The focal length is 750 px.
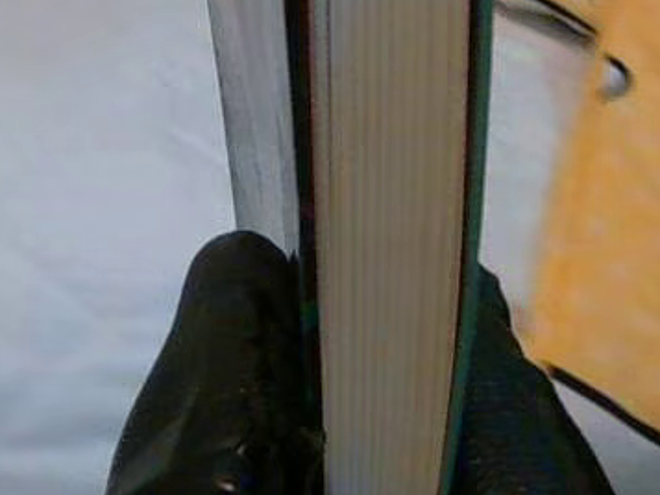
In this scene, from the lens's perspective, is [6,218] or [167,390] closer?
[167,390]

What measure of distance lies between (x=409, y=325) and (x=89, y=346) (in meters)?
0.28

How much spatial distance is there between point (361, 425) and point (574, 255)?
30.9 centimetres

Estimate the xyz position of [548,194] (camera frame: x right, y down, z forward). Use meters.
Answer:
(0.108, -0.027, 0.382)

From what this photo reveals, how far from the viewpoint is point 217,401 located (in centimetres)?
6.4

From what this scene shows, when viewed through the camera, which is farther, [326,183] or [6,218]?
[6,218]

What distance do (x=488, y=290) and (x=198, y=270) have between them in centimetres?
3.2

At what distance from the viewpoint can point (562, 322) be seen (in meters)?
0.33

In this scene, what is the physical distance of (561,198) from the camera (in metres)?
0.38

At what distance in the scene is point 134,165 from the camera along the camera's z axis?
14.72 inches

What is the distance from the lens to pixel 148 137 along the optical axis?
38.9 cm

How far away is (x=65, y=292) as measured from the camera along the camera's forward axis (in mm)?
326

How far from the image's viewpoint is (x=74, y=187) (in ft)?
1.17

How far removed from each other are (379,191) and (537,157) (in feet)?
1.17

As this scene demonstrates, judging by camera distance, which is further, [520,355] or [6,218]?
[6,218]

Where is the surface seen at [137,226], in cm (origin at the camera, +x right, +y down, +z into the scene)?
(-9.3, -1.1, 35.1)

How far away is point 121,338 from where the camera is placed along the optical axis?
0.32m

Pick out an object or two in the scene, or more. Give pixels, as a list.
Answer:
- book [363,93]
